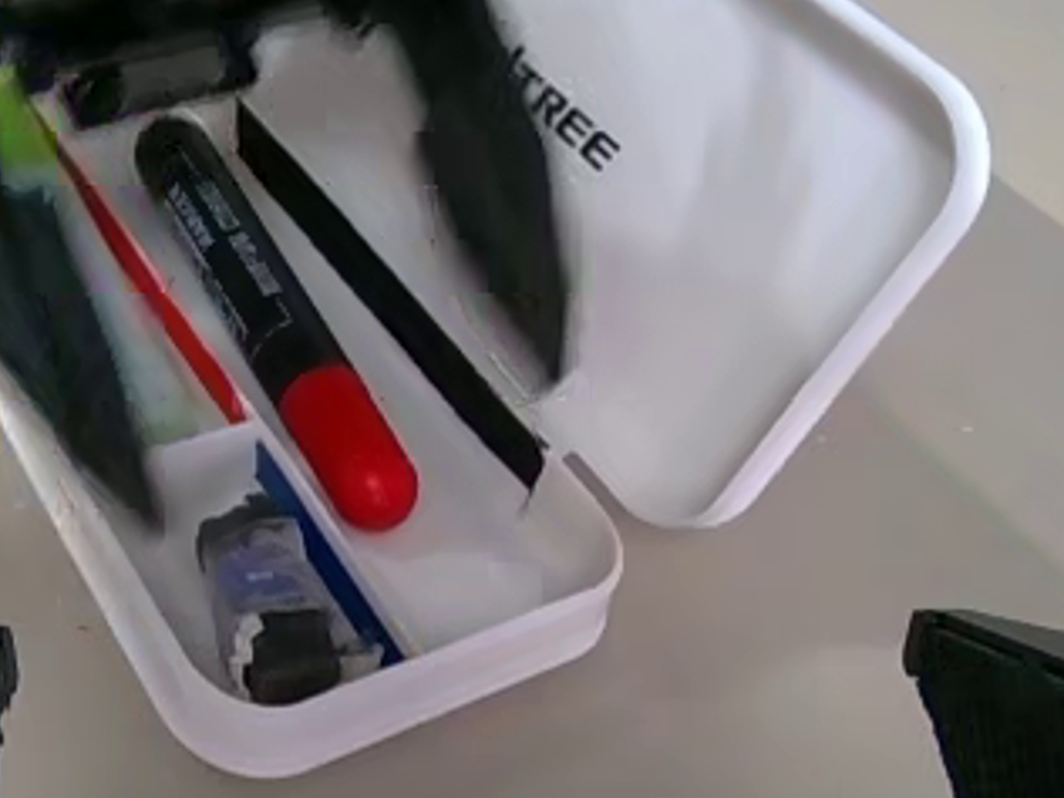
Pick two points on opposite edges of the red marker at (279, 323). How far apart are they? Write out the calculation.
True size ≈ 1.8 cm
Opposite edges: (240, 347), (312, 304)
Size in pixels = √((312 − 240)² + (347 − 304)²) = 84 px
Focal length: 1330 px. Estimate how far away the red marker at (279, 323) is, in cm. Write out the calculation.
Depth = focal length × true size / size in pixels = 1330 × 1.8 / 84 = 28.5 cm
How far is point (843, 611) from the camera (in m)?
0.265
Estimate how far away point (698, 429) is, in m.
0.248
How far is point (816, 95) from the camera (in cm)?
22.6
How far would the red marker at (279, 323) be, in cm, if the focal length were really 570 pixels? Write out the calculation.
Depth = focal length × true size / size in pixels = 570 × 1.8 / 84 = 12.2 cm
